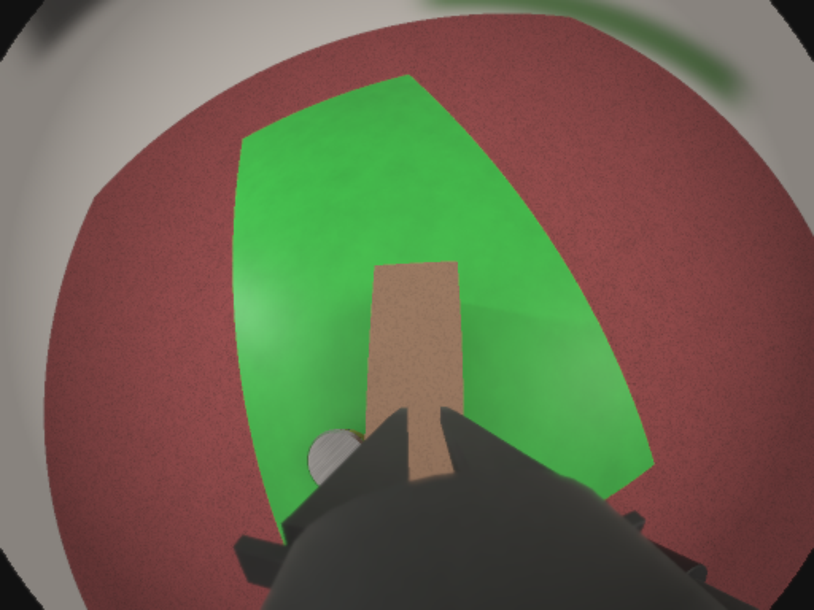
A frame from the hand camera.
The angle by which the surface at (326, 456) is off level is 0 deg.
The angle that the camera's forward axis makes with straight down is 24 deg.
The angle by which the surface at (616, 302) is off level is 0 deg.
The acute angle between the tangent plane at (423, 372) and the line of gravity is 90 deg.
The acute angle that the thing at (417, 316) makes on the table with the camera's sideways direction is 89 deg.
